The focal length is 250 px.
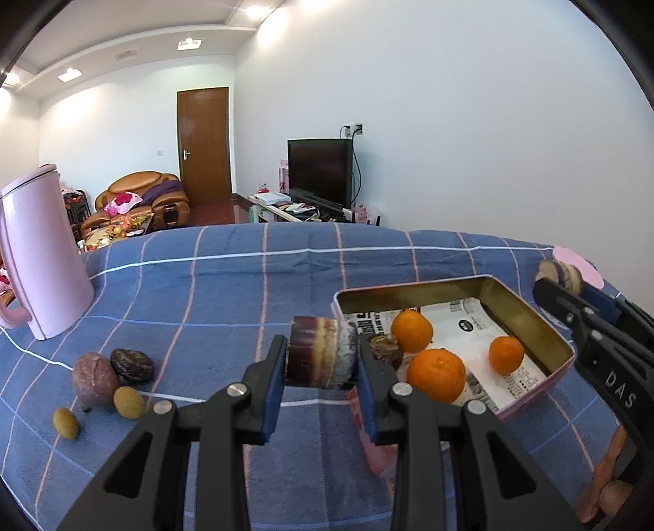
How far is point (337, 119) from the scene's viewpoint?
1530 mm

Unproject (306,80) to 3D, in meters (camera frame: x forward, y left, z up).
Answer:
(1.645, 0.111, 1.708)

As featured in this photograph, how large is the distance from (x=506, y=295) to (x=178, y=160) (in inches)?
171.35

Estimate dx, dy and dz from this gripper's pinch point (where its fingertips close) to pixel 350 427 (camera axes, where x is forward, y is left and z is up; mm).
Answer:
(21, -22, -68)

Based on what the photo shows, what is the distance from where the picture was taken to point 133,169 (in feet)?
9.267

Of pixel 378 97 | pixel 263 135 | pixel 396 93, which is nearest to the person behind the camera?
pixel 396 93

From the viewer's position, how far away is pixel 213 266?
0.279m

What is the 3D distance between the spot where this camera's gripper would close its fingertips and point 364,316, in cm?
11.7

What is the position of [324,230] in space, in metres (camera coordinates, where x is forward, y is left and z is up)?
(0.303, -0.006, 0.059)

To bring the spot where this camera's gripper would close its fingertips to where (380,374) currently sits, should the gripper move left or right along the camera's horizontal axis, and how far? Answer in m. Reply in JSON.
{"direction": "right", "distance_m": 0.023}

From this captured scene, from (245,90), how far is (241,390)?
3974 millimetres

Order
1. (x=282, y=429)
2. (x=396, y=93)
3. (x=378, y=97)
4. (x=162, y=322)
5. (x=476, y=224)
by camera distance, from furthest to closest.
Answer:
(x=378, y=97)
(x=396, y=93)
(x=476, y=224)
(x=162, y=322)
(x=282, y=429)

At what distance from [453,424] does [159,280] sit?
1.081 ft

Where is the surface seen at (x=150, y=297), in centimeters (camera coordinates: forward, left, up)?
(26.2, 21.2, -2.3)

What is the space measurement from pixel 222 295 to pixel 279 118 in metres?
2.566

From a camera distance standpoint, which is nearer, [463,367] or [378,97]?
[463,367]

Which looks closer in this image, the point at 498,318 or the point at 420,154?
the point at 498,318

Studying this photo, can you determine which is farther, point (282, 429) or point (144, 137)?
point (144, 137)

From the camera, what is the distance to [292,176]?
1945 millimetres

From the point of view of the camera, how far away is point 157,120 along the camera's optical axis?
271.4 centimetres

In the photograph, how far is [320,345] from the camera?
9.9cm

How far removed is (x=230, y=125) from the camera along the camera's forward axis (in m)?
3.452

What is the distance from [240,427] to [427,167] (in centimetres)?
133.9

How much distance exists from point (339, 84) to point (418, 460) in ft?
6.433

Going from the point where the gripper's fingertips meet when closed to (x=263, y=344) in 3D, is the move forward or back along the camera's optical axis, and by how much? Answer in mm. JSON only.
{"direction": "forward", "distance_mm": 88}

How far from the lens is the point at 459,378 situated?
5.75 inches

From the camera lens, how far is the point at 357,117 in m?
1.380
